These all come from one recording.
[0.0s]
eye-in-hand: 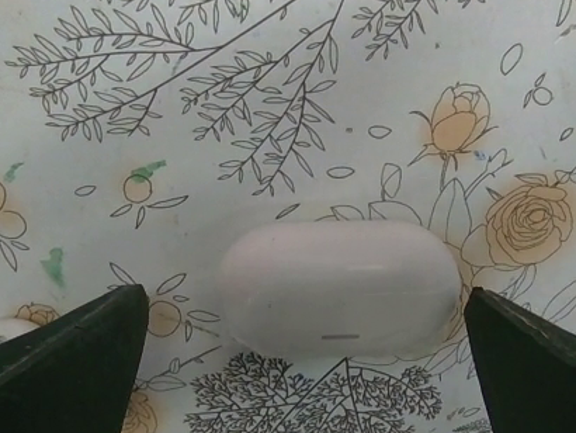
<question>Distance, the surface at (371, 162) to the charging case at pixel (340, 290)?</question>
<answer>3.8 cm</answer>
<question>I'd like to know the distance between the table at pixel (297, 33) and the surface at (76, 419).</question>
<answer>10.4 cm</answer>
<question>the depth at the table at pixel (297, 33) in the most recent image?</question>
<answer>14.3 cm</answer>
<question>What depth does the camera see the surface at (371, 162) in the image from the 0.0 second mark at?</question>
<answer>15.5 cm</answer>
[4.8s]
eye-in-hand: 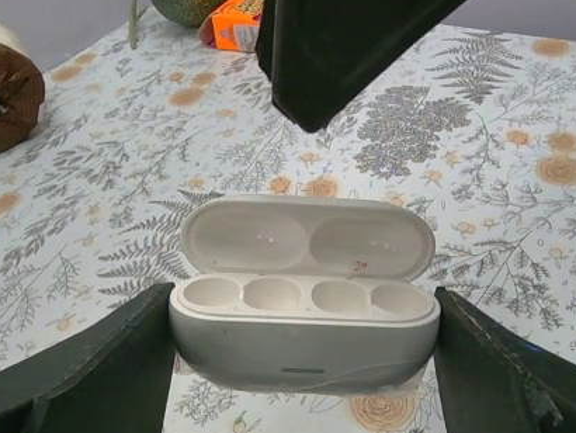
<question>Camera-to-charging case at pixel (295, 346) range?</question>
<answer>12.7 cm</answer>
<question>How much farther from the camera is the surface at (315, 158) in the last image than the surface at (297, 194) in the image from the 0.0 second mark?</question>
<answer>36.1 cm</answer>
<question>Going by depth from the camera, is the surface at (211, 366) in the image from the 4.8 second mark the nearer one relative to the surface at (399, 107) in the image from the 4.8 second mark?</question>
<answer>yes</answer>
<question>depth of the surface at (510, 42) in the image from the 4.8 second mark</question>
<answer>62.2 cm</answer>
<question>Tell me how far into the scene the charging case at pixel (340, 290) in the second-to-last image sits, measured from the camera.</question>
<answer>14.3 cm</answer>
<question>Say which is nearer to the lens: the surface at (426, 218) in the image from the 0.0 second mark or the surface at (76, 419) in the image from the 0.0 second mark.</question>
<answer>the surface at (76, 419) in the image from the 0.0 second mark</answer>
